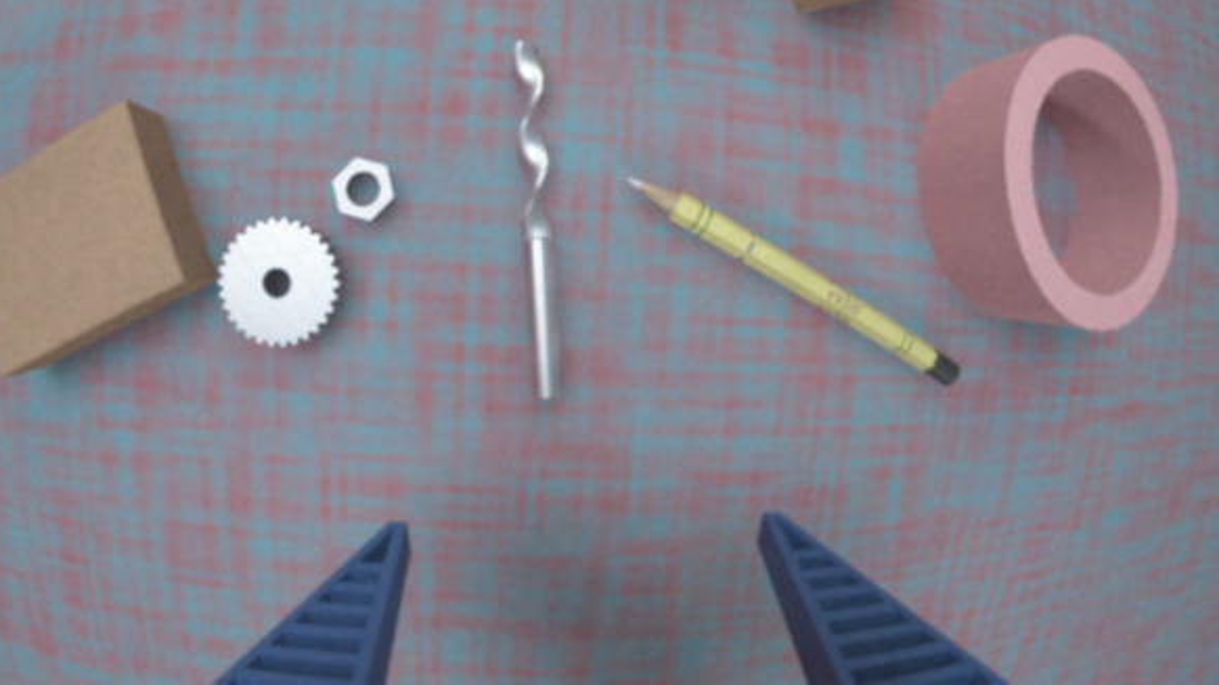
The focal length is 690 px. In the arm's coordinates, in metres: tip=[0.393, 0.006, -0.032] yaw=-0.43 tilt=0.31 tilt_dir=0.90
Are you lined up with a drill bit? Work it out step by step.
Drill bit: at (537, 233)
Where the gripper would land: (558, 459)
Offset right in the image ~ -0.007 m
Offset up in the image ~ 0.070 m
Image right, in the arm's axes = (cos(yaw), sin(yaw)) = (cos(-0.43), sin(-0.43)) = (0.909, -0.417)
Image up, in the arm's axes = (-sin(yaw), cos(yaw)) = (0.417, 0.909)
Move = offset right * image right + offset up * image up = -0.007 * (0.909, -0.417) + 0.070 * (0.417, 0.909) = (0.023, 0.067) m
Target = tip + move = (0.393, 0.006) + (0.023, 0.067) = (0.416, 0.073) m
Length of the move = sqrt(0.023**2 + 0.067**2) = 0.071 m
Lined up (within 0.02 m)? 0.071 >= 0.02, so no
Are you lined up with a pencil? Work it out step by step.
Pencil: at (799, 279)
Where the gripper would land: (558, 459)
Offset right in the image ~ 0.076 m
Offset up in the image ~ 0.056 m
Image right, in the arm's axes = (cos(yaw), sin(yaw)) = (cos(-0.43), sin(-0.43)) = (0.909, -0.417)
Image up, in the arm's axes = (-sin(yaw), cos(yaw)) = (0.417, 0.909)
Move = offset right * image right + offset up * image up = 0.076 * (0.909, -0.417) + 0.056 * (0.417, 0.909) = (0.092, 0.019) m
Target = tip + move = (0.393, 0.006) + (0.092, 0.019) = (0.485, 0.025) m
Length of the move = sqrt(0.092**2 + 0.019**2) = 0.094 m
Lined up (within 0.02 m)? 0.094 >= 0.02, so no
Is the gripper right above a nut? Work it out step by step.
Nut: at (348, 181)
Where the gripper would land: (558, 459)
Offset right in the image ~ -0.062 m
Offset up in the image ~ 0.086 m
Image right, in the arm's axes = (cos(yaw), sin(yaw)) = (cos(-0.43), sin(-0.43)) = (0.909, -0.417)
Image up, in the arm's axes = (-sin(yaw), cos(yaw)) = (0.417, 0.909)
Move = offset right * image right + offset up * image up = -0.062 * (0.909, -0.417) + 0.086 * (0.417, 0.909) = (-0.020, 0.104) m
Target = tip + move = (0.393, 0.006) + (-0.020, 0.104) = (0.373, 0.110) m
Length of the move = sqrt((-0.020)**2 + 0.104**2) = 0.106 m
Lined up (within 0.02 m)? 0.106 >= 0.02, so no
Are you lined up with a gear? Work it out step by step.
Gear: at (262, 290)
Where the gripper would land: (558, 459)
Offset right in the image ~ -0.086 m
Offset up in the image ~ 0.055 m
Image right, in the arm's axes = (cos(yaw), sin(yaw)) = (cos(-0.43), sin(-0.43)) = (0.909, -0.417)
Image up, in the arm's axes = (-sin(yaw), cos(yaw)) = (0.417, 0.909)
Move = offset right * image right + offset up * image up = -0.086 * (0.909, -0.417) + 0.055 * (0.417, 0.909) = (-0.055, 0.086) m
Target = tip + move = (0.393, 0.006) + (-0.055, 0.086) = (0.338, 0.092) m
Length of the move = sqrt((-0.055)**2 + 0.086**2) = 0.102 m
Lined up (within 0.02 m)? 0.102 >= 0.02, so no
